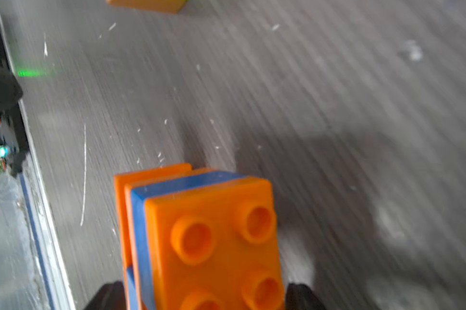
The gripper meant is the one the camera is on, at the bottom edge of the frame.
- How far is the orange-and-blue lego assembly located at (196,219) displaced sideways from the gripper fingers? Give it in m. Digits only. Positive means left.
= 0.005
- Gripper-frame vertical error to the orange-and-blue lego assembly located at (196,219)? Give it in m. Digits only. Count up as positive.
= 0.034
